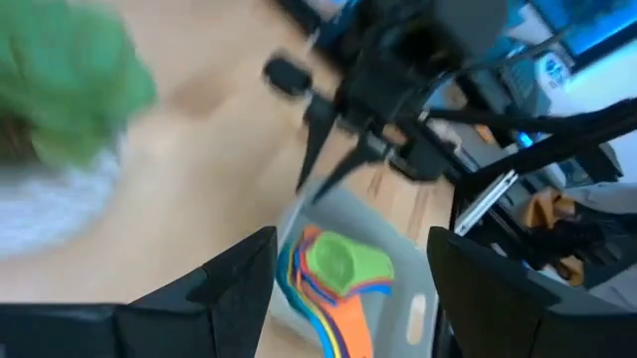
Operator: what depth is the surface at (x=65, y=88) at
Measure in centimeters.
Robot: Maybe 15.2 cm.
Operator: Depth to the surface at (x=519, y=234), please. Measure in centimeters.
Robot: Looks like 71.7 cm.
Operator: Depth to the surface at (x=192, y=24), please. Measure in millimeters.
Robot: That's 426 mm.
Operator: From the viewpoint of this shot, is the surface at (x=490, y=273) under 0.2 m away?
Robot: yes
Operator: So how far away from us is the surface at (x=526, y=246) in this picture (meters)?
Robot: About 0.710 m.
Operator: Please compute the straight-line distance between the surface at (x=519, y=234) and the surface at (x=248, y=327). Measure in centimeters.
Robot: approx 79.1 cm
